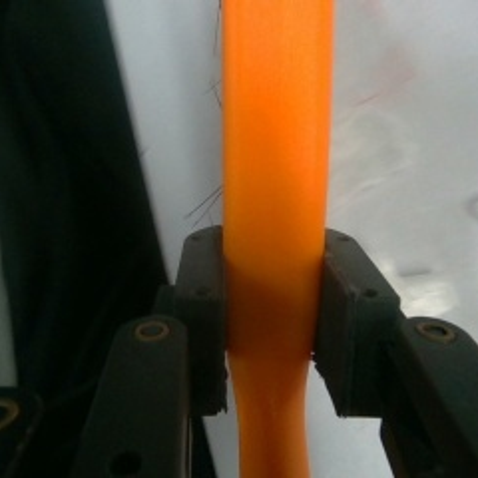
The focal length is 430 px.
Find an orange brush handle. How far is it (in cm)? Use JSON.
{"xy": [277, 30], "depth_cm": 7.8}
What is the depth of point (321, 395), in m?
0.17
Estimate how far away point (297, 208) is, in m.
0.09
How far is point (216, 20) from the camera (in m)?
0.18
